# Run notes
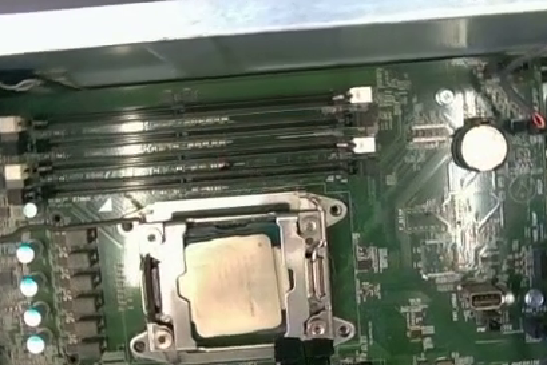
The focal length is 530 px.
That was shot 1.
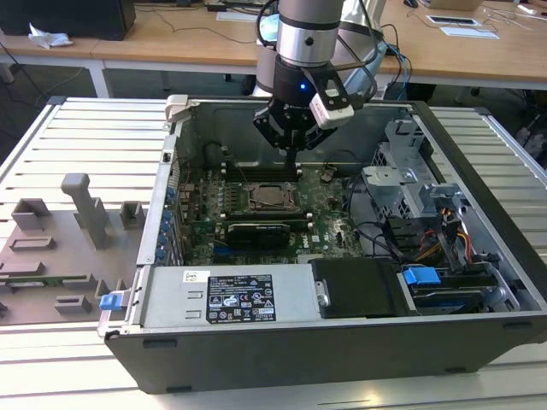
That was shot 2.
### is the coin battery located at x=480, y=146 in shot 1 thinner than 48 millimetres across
yep

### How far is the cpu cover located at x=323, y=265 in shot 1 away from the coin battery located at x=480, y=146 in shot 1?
about 86 millimetres

